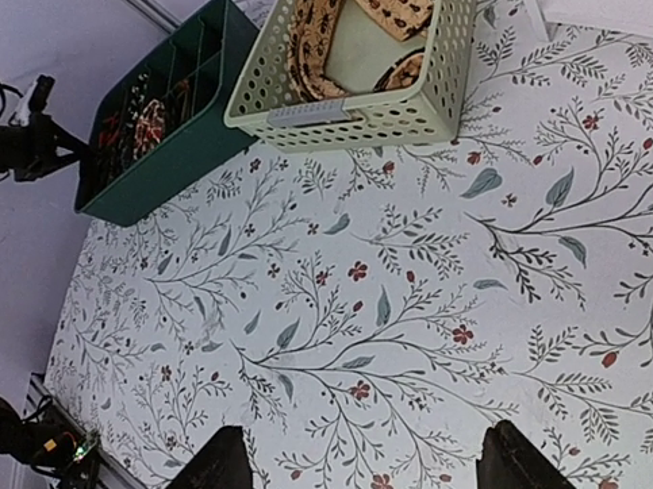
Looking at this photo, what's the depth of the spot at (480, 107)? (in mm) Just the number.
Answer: 354
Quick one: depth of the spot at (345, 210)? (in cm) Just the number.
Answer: 40
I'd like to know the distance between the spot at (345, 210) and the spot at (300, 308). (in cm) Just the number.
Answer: 9
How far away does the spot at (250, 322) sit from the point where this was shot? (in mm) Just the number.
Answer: 425
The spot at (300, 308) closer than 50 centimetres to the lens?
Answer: yes
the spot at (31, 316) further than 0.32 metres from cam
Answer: yes
